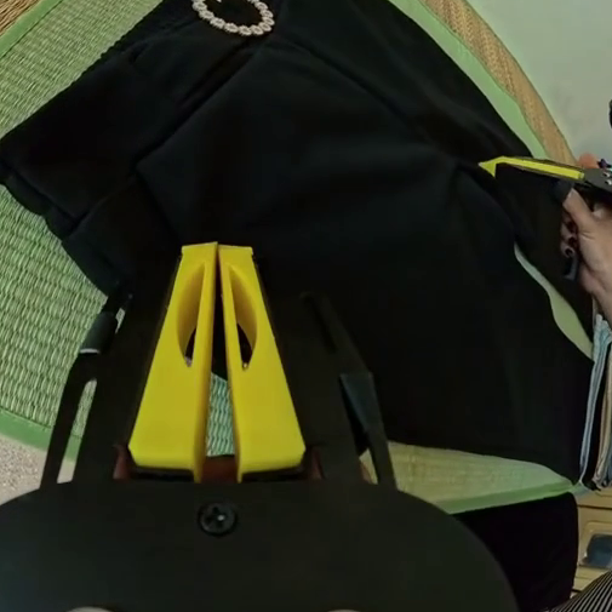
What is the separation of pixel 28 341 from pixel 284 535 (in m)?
0.206

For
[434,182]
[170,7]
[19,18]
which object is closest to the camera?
[19,18]

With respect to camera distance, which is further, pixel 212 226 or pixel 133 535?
pixel 212 226

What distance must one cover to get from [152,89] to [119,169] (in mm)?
77

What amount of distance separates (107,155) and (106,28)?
5.75 inches

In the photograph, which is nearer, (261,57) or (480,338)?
(261,57)

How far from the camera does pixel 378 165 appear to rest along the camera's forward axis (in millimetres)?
320

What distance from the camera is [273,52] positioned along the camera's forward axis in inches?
10.85

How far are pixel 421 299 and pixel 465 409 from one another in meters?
0.158

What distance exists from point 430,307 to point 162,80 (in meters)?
0.335

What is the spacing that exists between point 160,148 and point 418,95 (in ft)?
1.105

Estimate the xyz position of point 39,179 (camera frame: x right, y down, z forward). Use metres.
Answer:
(-0.164, -0.077, 0.157)

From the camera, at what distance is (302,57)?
0.292 metres

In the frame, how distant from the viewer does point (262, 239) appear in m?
0.256

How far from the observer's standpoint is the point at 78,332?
0.611 ft

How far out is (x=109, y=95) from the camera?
0.618 ft

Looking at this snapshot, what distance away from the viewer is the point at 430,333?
35.7 centimetres

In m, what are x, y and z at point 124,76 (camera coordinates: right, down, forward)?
(-0.132, -0.175, 0.194)

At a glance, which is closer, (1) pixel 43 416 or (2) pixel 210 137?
(1) pixel 43 416

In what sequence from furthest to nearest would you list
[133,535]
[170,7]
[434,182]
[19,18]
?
1. [434,182]
2. [170,7]
3. [19,18]
4. [133,535]

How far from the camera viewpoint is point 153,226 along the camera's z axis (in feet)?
0.696

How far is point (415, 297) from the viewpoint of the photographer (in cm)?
34.4

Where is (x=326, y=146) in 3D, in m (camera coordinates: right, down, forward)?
(0.024, -0.143, 0.290)
